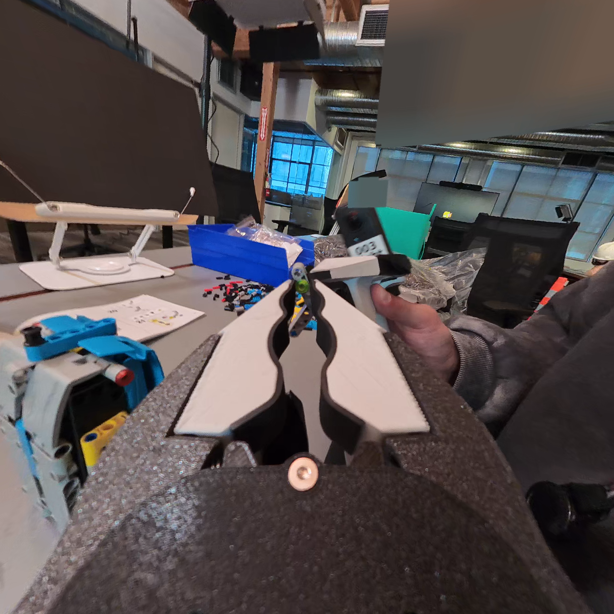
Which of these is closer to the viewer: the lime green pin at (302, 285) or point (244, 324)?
point (244, 324)
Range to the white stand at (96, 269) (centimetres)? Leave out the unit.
52.3
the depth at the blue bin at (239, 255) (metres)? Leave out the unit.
0.634
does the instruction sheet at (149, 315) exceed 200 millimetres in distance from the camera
Yes
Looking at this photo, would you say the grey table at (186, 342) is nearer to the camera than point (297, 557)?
No
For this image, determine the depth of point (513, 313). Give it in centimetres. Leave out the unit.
97.0
